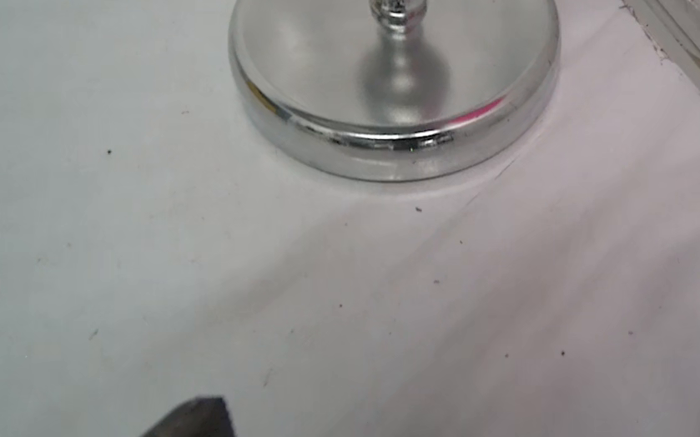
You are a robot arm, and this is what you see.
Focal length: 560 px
Query: Is point [184, 238] at a shallower depth than point [200, 8]?
Result: yep
Query: Which object lies further away from the lens, point [355, 262] or point [187, 75]?
Result: point [187, 75]
Query: camera distance: point [337, 423] less than point [118, 182]?
Result: yep
Query: Now find how far point [66, 363] is from point [355, 262]. Use cm.
Result: 9 centimeters
Query: distance from camera to point [66, 363]? Use cm.
Result: 21 centimeters
Query: Estimate, in the real 3D scene, the distance from point [337, 423] to point [200, 8]. Use cm.
Result: 20 centimeters
Query: How far is point [187, 75] located from point [118, 182]? Use cm.
Result: 5 centimeters
